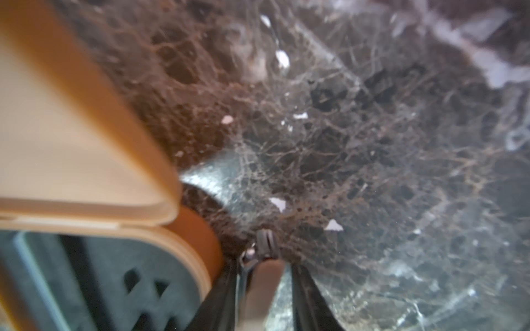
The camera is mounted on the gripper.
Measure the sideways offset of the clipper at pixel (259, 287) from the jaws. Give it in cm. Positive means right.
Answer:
-0.2
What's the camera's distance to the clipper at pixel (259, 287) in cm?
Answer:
8.2
